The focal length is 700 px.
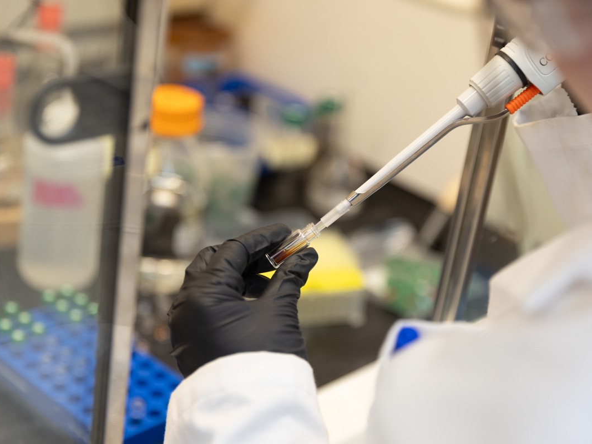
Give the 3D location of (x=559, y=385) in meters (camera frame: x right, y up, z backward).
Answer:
(0.12, -0.08, -0.32)

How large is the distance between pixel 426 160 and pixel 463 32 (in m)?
0.29

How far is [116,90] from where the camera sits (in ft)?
1.71

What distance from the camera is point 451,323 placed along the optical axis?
432 mm

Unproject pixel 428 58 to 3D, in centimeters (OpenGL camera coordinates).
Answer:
(28, 34, -145)

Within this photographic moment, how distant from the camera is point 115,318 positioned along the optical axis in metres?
0.55

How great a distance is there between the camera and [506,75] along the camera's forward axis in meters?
0.47

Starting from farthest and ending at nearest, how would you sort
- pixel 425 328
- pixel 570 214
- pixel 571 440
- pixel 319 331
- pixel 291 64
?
1. pixel 291 64
2. pixel 319 331
3. pixel 570 214
4. pixel 425 328
5. pixel 571 440

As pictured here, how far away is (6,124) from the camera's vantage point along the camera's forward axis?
1.84 feet

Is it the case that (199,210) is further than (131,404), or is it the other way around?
(199,210)

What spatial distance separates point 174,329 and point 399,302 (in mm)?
810

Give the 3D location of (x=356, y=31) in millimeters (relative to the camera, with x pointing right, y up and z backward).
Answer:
(136, 426, -1558)

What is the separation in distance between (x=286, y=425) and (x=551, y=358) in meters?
0.16

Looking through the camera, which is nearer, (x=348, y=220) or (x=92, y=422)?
(x=92, y=422)

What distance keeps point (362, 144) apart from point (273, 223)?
3.83 feet

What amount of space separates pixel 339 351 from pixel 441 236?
401mm

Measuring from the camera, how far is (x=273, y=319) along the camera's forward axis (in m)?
0.44

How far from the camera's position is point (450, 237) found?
2.21ft

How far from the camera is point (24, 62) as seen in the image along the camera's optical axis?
0.55 metres

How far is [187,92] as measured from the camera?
3.82 ft

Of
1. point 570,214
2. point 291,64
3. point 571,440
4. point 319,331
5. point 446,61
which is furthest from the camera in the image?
point 291,64

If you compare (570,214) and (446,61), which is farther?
(446,61)

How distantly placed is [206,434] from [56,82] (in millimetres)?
311
